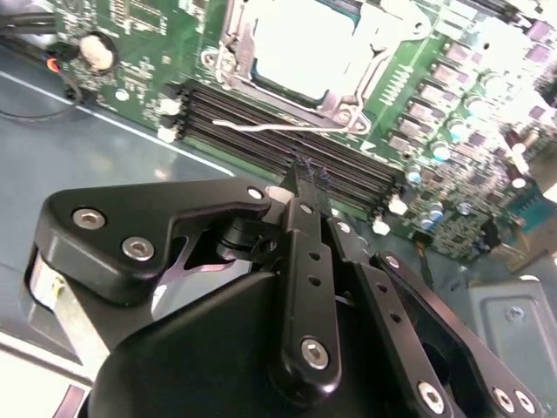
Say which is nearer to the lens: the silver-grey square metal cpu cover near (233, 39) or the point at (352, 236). the point at (352, 236)
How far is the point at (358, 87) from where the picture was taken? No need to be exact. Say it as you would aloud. eighteen centimetres
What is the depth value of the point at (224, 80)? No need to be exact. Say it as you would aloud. twenty centimetres
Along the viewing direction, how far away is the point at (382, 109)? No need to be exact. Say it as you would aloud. nineteen centimetres
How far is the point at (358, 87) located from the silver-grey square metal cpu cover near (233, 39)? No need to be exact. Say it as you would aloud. seven centimetres
